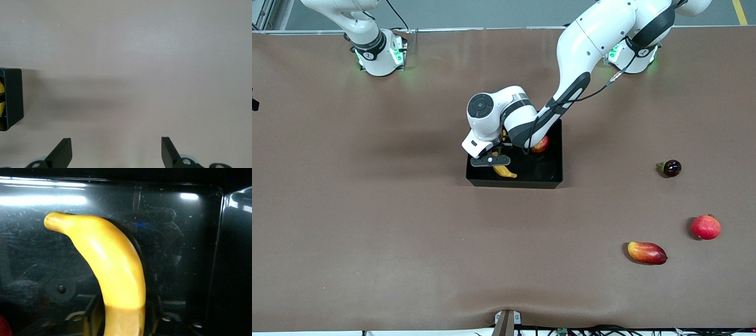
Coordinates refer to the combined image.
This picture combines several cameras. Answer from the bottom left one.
1. How close are the fingertips to the banana @ (x=113, y=265), distance-wise? [cm] Leave out the unit.
6.1
